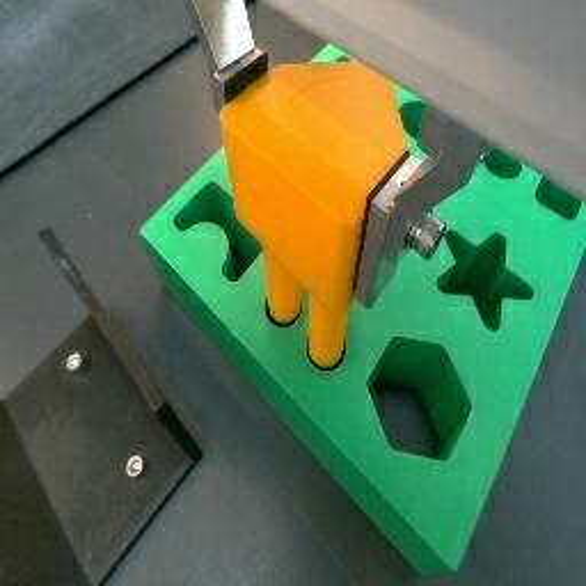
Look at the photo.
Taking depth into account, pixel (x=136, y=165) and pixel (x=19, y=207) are 107 mm apart.
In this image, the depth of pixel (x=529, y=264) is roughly 220 mm.
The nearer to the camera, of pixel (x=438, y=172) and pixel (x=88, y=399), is pixel (x=438, y=172).
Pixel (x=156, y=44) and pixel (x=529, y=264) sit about 402 mm from each other.
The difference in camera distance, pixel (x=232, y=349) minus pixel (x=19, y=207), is -92 mm.
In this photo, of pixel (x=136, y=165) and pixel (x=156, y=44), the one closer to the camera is pixel (x=136, y=165).
